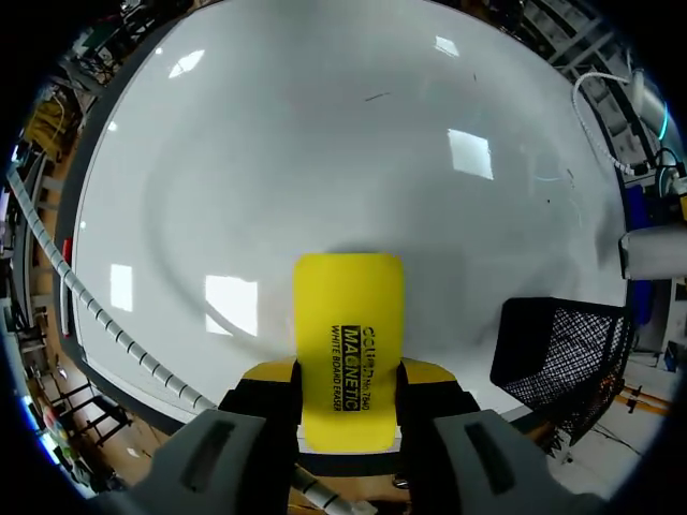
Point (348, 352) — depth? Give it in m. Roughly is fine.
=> 0.09 metres
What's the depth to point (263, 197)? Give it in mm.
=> 130 millimetres
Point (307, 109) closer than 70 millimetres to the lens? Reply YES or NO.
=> NO
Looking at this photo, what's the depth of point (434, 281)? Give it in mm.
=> 137 millimetres
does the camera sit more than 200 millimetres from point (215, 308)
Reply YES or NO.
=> NO
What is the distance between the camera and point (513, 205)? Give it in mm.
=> 144 millimetres
